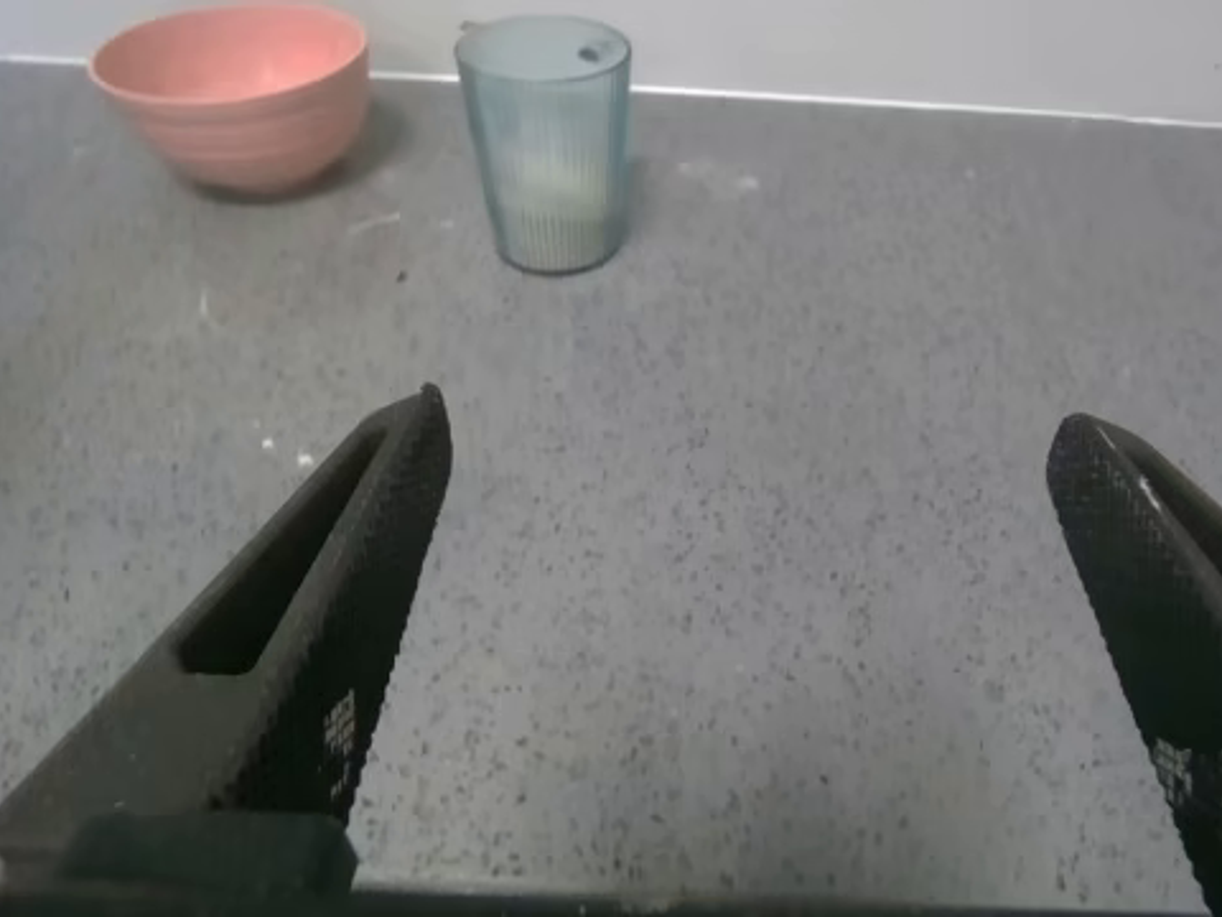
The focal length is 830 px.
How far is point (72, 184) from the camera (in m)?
0.499
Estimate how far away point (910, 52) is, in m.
0.602
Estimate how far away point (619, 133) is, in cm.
41.7
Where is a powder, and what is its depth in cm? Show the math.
Position in the image: (543, 171)
Opposite edges: (494, 202), (614, 227)
Span in pixels = √((614 - 494)² + (227 - 202)²) = 123 px
True span ≈ 6.4 cm
Distance = focal length · true span / span in pixels = 830 · 6.4 / 123 = 43.2 cm
